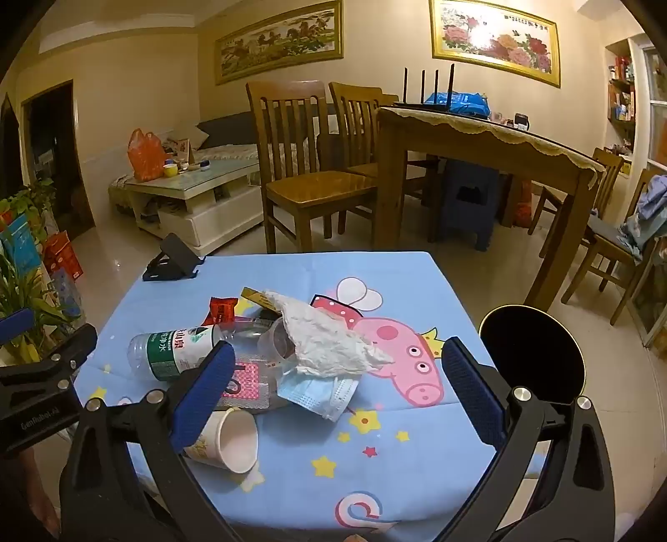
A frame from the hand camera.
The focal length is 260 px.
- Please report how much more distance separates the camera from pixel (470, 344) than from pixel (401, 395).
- Close to 5.9 centimetres.
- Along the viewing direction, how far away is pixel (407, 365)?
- Looks like 29.3 centimetres.
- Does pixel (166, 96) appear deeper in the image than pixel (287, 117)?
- Yes.
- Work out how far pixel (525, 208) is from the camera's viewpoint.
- It's roughly 167.1 centimetres from the lens.
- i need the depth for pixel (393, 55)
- 165.2 centimetres, roughly.
